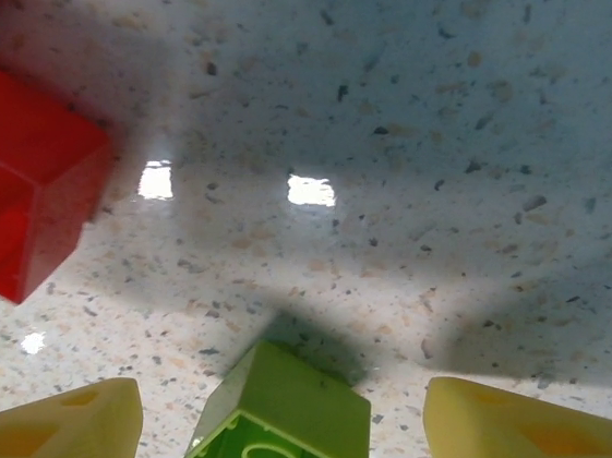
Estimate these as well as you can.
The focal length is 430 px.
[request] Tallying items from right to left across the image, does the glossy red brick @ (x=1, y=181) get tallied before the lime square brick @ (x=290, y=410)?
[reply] No.
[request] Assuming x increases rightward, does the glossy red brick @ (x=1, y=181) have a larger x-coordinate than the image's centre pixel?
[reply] No.
